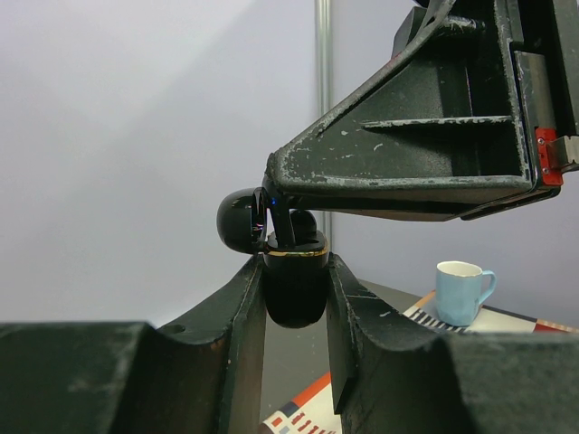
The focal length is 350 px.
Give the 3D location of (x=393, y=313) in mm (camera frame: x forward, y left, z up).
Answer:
(88, -25, -24)

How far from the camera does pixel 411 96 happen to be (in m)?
0.125

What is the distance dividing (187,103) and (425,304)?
0.662m

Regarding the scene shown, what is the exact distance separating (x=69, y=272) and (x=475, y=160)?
0.695 metres

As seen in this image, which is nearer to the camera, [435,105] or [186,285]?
[435,105]

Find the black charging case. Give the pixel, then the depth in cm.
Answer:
[294, 287], 12.3 cm

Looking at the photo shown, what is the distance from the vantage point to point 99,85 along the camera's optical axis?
62.2 centimetres

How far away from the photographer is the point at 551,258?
674 mm

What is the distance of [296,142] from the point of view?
11.3 centimetres

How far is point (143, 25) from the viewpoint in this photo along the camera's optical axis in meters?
0.658

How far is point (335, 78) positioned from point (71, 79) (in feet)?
2.126

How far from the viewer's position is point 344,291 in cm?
10.2

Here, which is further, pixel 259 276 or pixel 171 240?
pixel 171 240

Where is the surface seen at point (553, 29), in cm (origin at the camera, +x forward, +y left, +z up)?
(12.0, -8.9, 6.5)

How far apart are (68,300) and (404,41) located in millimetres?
694

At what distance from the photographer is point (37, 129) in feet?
1.865

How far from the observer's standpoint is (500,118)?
0.114 metres

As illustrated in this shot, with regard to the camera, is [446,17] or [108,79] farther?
[108,79]
